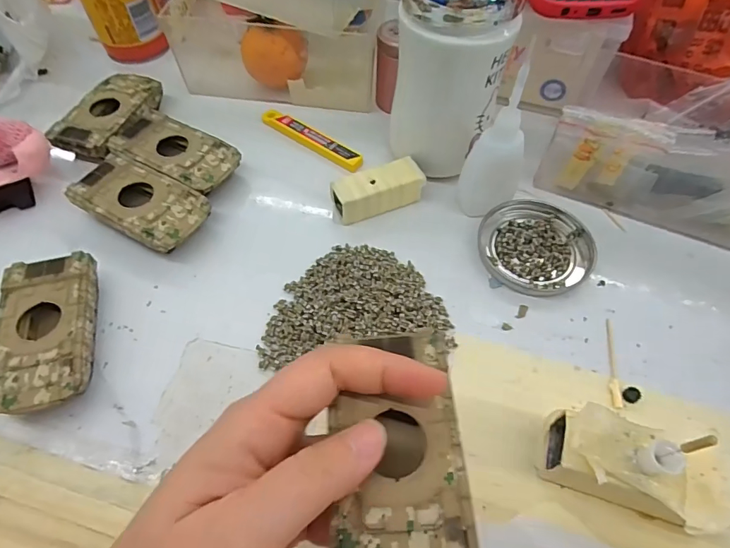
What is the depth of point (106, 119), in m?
0.36
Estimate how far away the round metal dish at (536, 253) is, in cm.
31.9
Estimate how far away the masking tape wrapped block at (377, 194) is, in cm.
33.4
